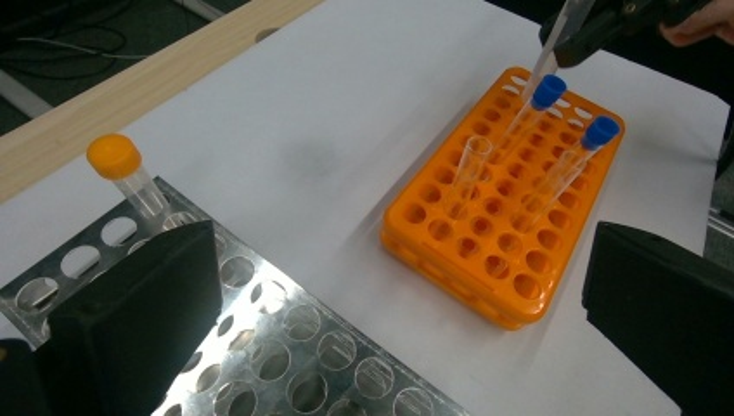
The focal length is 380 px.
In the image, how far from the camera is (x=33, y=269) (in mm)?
197

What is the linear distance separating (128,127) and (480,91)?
36.6cm

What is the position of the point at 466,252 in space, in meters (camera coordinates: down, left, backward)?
(0.031, -0.071, -0.268)

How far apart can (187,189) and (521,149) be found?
0.29m

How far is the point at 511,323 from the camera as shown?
10.15 inches

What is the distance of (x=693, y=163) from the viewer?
0.40 m

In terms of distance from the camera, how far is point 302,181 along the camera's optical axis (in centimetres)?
33.7

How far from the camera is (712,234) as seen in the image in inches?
46.94

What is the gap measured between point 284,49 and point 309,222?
0.23 meters

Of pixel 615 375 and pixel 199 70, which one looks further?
pixel 199 70

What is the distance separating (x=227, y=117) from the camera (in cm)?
37.0

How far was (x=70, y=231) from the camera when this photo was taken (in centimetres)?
28.9

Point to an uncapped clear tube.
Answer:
(471, 163)

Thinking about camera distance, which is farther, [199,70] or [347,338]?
[199,70]

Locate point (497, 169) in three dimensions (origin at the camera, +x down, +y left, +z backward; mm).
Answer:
(-32, -105, -302)

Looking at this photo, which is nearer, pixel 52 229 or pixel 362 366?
pixel 362 366

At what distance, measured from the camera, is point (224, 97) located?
0.38 meters

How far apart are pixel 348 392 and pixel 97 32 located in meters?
1.82
